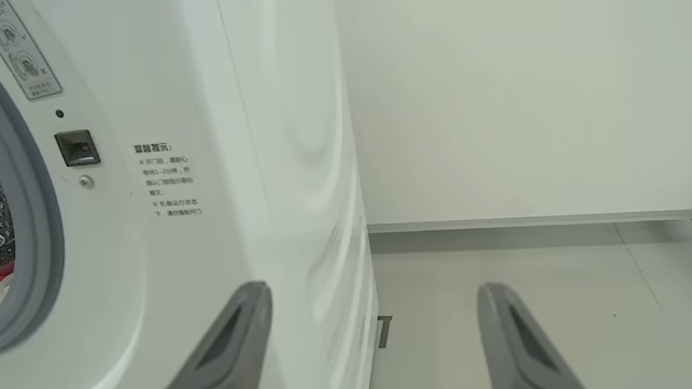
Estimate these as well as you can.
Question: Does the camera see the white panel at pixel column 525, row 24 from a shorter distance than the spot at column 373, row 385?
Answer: No

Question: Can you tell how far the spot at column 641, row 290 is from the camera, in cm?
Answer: 89.7 centimeters

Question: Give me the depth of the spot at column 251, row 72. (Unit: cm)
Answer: 36.9 centimeters

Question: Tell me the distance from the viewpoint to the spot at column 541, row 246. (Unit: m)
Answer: 1.069 meters

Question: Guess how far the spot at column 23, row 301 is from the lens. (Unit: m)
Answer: 0.390 meters

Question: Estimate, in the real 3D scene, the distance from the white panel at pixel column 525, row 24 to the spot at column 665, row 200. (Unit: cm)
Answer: 41.9 centimeters

